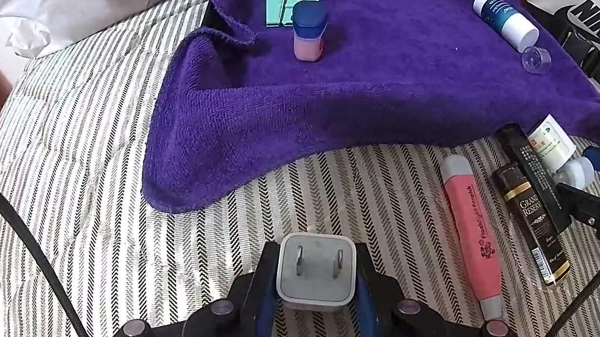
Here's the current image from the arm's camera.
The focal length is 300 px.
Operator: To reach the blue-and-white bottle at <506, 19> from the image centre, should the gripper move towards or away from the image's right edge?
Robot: towards
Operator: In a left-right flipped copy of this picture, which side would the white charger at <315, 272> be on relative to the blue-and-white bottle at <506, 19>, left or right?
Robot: right
